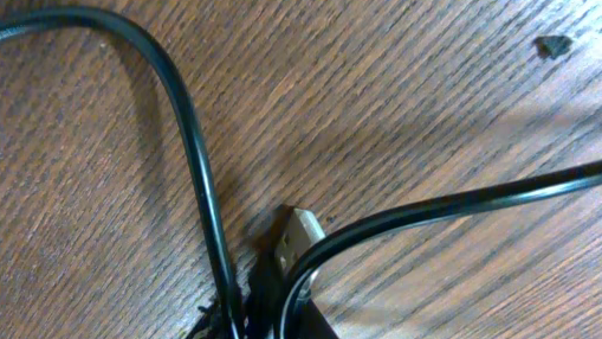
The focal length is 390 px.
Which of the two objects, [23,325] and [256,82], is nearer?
[256,82]

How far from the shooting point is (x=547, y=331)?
103 mm

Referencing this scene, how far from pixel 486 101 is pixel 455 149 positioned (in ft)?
0.035

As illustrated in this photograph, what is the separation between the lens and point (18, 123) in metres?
0.072

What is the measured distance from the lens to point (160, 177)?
7.9 cm

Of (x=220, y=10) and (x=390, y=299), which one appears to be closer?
(x=220, y=10)

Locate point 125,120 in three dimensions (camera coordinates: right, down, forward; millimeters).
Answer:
(-35, -10, 74)

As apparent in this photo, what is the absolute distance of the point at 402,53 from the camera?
7.2 cm

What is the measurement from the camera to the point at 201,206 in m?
0.077

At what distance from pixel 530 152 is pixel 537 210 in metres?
0.015

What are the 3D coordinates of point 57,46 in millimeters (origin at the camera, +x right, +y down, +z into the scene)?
(-45, -23, 67)

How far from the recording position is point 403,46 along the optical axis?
0.234 ft

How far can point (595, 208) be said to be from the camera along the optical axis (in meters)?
0.088

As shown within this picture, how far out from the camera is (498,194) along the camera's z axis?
0.232ft

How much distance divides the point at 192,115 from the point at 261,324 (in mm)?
50

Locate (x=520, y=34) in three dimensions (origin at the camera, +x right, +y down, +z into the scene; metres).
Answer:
(0.039, -0.024, 0.072)

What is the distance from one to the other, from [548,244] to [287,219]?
60 mm

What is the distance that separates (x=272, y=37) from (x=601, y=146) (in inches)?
2.75

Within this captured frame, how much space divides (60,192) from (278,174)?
0.156ft

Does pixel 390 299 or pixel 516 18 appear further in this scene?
pixel 390 299

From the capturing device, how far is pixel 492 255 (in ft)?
0.302
